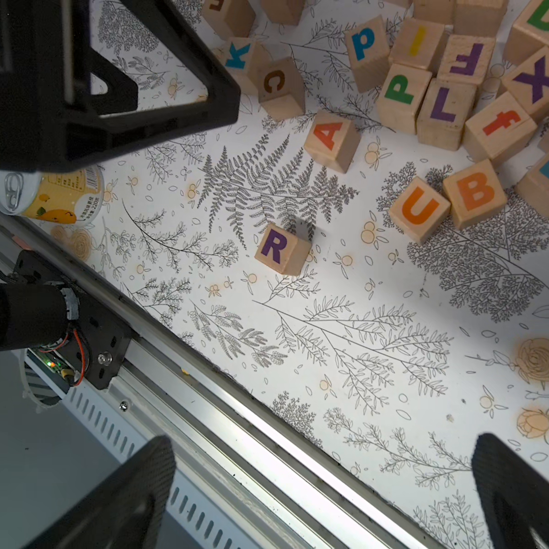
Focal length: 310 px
If air were blown at the cube @ (448, 104) from the photo's middle outward, which way would the cube @ (448, 104) be pushed, left or right?
(1) left
(2) right
Answer:
(2) right
If the image were displayed upside down on a monitor, which of the cube @ (448, 104) or the plain-wood letter block @ (420, 208) would a viewer see further up the screen?
(1) the plain-wood letter block
(2) the cube
Answer:
(1) the plain-wood letter block
Gripper shoves the cube @ (448, 104) sideways, camera view: which way does it go, left or right?
(1) left
(2) right
Answer:
(2) right
